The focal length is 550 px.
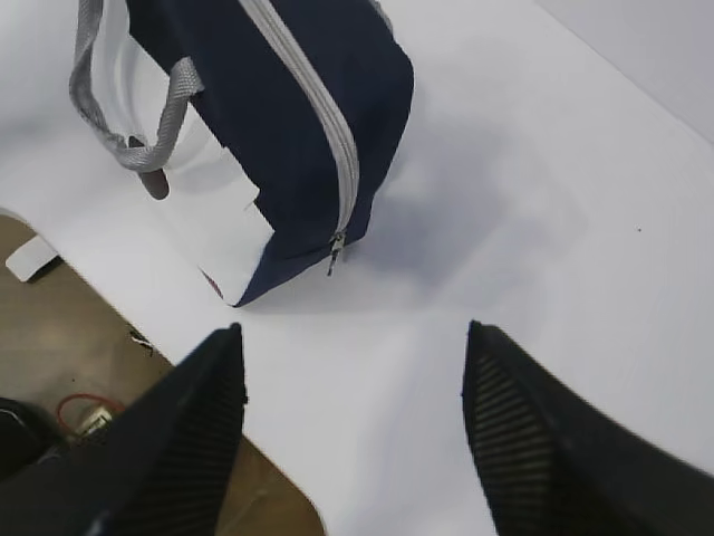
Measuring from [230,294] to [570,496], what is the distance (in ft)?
1.221

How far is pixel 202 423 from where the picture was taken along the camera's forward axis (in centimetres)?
9.0

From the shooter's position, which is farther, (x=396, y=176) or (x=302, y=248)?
(x=396, y=176)

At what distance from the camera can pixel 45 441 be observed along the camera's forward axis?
0.954 m

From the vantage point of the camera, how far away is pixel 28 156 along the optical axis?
17.78 inches

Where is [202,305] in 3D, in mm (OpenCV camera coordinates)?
(-125, 46, 437)

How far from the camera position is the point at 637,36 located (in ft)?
2.223

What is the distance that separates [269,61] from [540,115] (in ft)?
1.283

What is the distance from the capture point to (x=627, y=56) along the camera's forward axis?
2.167 ft

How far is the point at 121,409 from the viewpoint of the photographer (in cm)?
111.3

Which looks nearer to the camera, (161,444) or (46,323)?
(161,444)

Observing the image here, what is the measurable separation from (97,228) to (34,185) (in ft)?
0.202

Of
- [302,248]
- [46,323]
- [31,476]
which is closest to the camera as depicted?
[31,476]

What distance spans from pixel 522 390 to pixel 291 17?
28.0cm

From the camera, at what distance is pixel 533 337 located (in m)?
0.490

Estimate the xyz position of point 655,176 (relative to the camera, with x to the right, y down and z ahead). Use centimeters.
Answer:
(32.1, -7.7, 60.0)

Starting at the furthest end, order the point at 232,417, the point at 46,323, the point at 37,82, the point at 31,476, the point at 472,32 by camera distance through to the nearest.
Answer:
1. the point at 46,323
2. the point at 472,32
3. the point at 37,82
4. the point at 232,417
5. the point at 31,476

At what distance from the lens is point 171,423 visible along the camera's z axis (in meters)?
0.080

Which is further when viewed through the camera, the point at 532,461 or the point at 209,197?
the point at 209,197

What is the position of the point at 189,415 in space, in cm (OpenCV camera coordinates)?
(-2.6, 2.6, 8.4)

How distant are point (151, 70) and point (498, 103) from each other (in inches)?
14.46

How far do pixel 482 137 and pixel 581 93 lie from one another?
149mm

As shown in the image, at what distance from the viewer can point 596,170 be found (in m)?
0.586
